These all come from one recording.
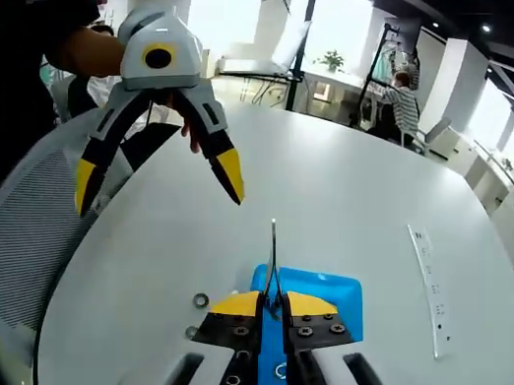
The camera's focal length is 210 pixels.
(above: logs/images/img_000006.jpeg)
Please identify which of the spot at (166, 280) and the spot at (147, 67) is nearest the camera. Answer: The spot at (147, 67)
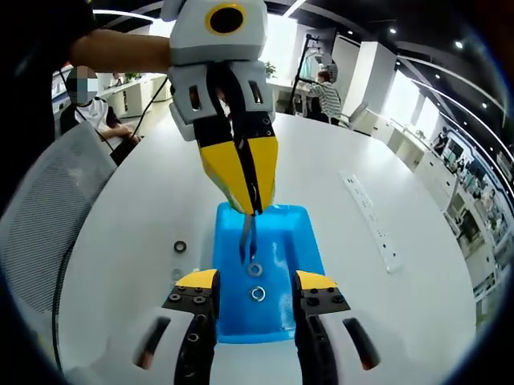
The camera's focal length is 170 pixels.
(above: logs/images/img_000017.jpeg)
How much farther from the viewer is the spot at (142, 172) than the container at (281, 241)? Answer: 6.3 cm
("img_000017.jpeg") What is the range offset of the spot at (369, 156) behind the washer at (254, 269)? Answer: 35.4 cm
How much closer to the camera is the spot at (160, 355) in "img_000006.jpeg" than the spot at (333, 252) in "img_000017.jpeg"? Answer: 9.0 cm
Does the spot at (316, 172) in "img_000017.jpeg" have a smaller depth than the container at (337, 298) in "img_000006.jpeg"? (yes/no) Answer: No
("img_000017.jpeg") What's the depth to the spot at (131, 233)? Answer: 20.9 cm
